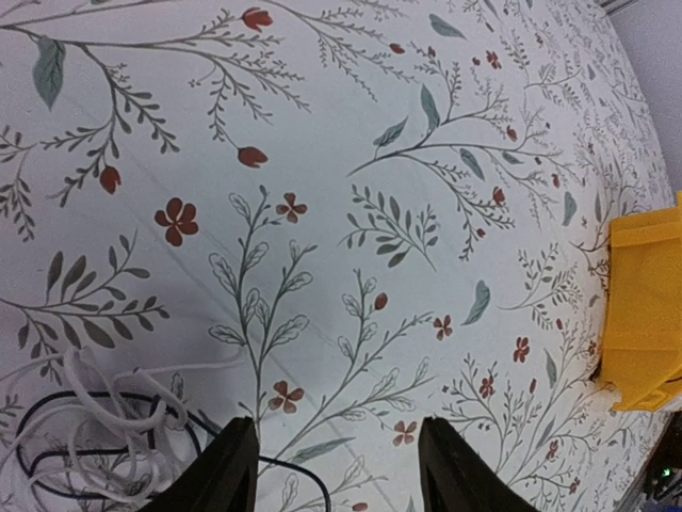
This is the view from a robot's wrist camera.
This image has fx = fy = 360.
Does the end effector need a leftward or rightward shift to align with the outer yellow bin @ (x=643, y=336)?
right
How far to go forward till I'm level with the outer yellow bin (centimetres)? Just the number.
9.6
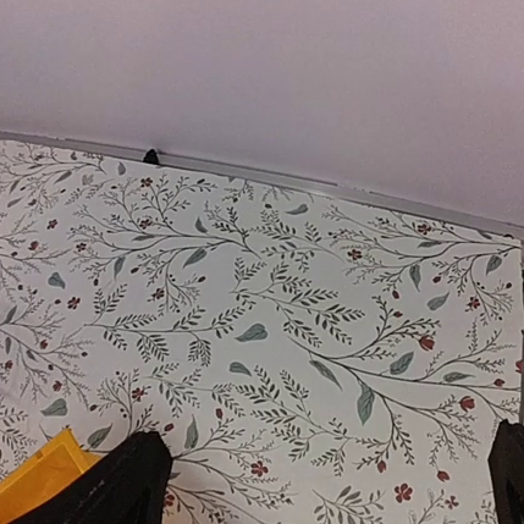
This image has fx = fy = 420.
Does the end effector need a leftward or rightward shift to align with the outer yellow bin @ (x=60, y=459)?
left
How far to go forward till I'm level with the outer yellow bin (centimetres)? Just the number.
9.7
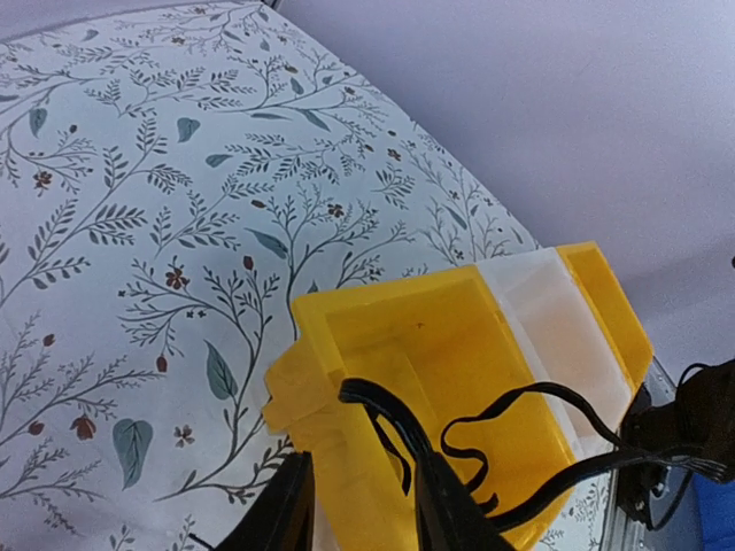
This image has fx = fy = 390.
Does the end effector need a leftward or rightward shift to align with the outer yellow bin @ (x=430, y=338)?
right
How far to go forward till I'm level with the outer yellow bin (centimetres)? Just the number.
13.6
